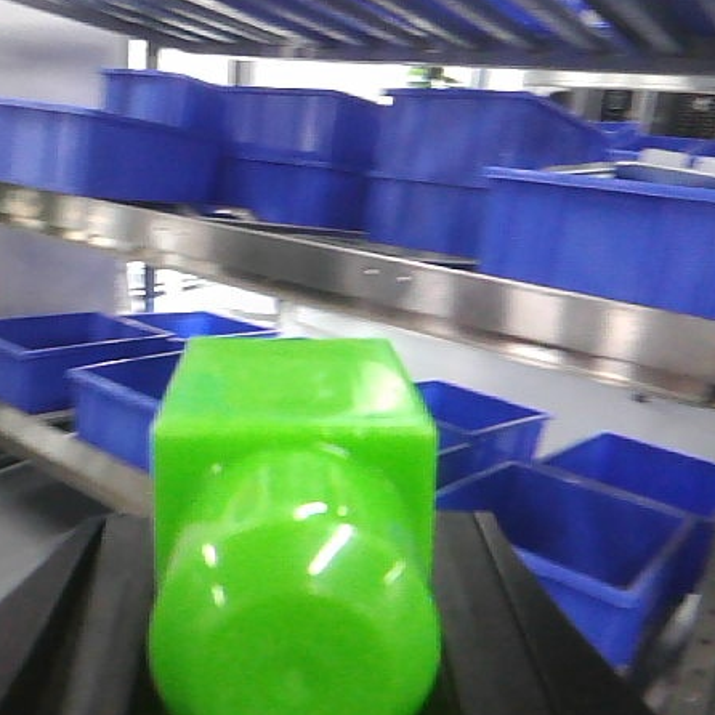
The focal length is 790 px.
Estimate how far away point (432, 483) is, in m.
0.094
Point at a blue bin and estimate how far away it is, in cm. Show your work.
Position in the image: (683, 249)
Edges: (629, 302), (644, 183)
Size in pixels = sqrt((644 - 629)^2 + (302 - 183)^2) = 120 px
True size: about 14.6 cm
Depth = focal length * true size / size in pixels = 790 * 14.6 / 120 = 96.1 cm
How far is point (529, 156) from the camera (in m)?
1.268
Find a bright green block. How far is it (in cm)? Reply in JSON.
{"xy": [295, 626], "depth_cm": 7.9}
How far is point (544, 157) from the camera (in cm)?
128.3
